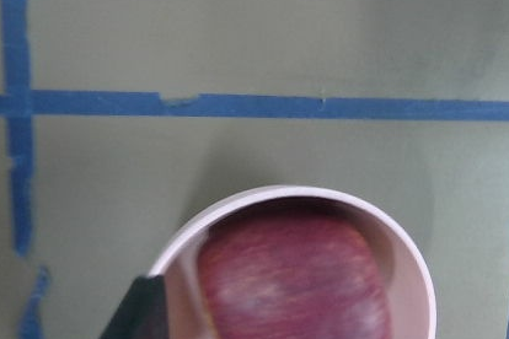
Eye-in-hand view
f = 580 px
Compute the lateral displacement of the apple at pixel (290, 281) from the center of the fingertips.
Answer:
Left 0.014m.
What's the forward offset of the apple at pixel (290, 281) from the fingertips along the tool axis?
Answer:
0.043m.
